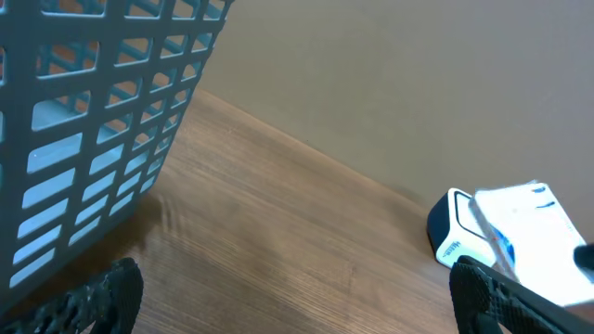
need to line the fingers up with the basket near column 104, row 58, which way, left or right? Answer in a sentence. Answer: I'm going with left.
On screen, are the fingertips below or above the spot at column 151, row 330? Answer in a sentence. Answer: In the image, the fingertips are above the spot at column 151, row 330.
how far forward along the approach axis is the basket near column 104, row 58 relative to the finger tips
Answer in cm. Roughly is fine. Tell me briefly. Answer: 7 centimeters more.
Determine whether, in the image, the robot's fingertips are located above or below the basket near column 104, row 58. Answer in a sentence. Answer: In the image, the robot's fingertips are below the basket near column 104, row 58.
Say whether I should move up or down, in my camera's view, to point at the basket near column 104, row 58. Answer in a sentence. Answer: Camera frame says up.
